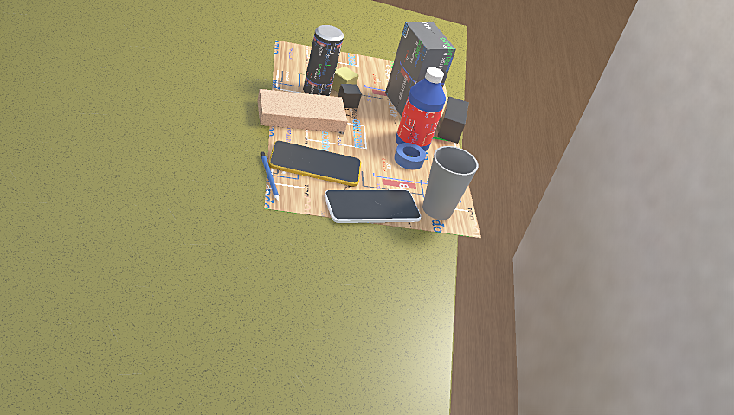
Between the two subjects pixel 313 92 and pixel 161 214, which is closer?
pixel 161 214

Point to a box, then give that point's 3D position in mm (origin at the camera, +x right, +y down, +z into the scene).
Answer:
[416, 59], at (91, -272, 1462)

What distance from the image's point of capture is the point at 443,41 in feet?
4.80

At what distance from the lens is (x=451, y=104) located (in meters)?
1.52

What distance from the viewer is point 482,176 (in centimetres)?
263.9

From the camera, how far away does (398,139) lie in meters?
1.46

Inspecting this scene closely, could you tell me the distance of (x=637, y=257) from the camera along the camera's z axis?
1463 mm

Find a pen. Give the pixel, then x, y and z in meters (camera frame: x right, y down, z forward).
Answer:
(269,175), at (-0.159, -0.051, 1.299)

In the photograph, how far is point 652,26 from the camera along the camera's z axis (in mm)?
1694

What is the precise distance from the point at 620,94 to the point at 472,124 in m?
1.10

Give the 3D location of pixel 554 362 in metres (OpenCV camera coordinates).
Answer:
(0.415, 0.344, 1.765)

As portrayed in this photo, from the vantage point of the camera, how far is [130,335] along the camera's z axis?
1010mm

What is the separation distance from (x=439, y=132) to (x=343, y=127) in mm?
189

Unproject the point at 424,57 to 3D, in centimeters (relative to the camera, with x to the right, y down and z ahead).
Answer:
(10.4, -27.1, 143.7)

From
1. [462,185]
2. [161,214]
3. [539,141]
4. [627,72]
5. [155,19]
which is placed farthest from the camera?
[539,141]

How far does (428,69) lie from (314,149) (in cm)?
24.2

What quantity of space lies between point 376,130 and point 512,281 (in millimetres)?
963

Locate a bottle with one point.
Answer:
[422,111]

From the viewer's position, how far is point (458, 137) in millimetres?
1501

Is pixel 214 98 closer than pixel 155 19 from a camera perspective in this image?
Yes
